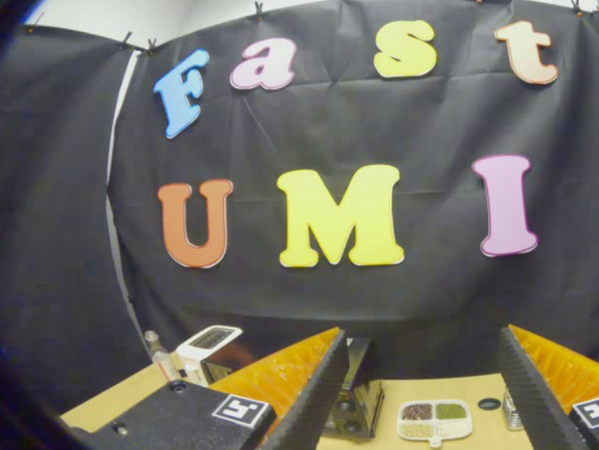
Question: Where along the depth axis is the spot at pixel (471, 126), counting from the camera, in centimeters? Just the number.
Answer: 69.9

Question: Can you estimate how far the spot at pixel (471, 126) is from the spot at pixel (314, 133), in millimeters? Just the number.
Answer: 445

